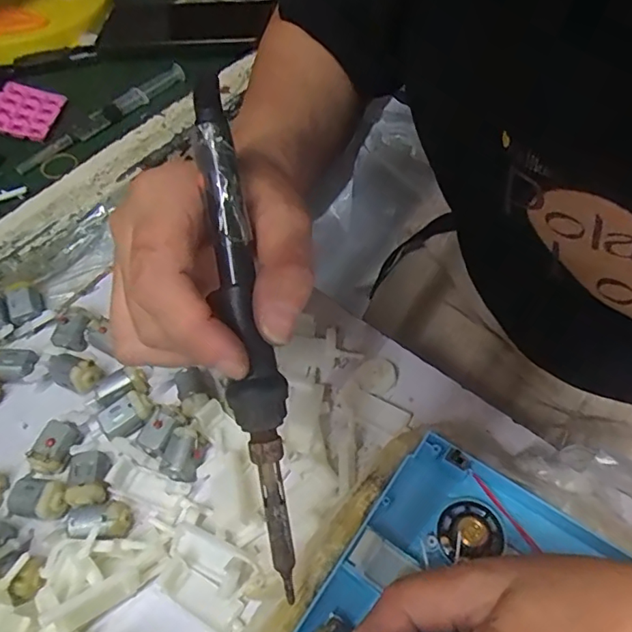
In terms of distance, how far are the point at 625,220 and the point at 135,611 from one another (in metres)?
0.281

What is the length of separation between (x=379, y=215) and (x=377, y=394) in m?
0.487

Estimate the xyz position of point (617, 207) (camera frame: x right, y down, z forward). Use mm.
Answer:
(117, -42, 202)

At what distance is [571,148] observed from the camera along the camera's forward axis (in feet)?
0.673

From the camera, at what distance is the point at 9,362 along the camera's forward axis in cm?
31.5

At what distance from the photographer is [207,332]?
0.569ft

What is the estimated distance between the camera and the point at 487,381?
0.391 m

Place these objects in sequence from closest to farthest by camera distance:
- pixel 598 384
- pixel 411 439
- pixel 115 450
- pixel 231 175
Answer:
pixel 231 175 < pixel 411 439 < pixel 115 450 < pixel 598 384

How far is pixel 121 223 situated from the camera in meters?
0.198

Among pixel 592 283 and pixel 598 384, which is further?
pixel 598 384

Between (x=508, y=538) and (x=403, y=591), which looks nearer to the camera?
(x=403, y=591)

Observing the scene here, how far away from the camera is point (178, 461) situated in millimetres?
274

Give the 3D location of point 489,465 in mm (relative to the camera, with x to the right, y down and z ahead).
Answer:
(82, 71, 246)

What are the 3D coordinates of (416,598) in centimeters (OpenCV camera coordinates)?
(3.6, 10.1, 18.5)

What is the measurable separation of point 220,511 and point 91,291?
187 millimetres

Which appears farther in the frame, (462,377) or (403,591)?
(462,377)

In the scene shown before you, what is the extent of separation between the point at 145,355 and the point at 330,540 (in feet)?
0.373

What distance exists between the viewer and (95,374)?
12.15 inches

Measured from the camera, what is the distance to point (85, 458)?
281mm

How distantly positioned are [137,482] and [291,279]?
16.9cm

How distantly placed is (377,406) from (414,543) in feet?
0.273

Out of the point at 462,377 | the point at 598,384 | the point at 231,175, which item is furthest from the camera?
the point at 598,384

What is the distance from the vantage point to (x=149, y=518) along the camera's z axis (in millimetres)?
276
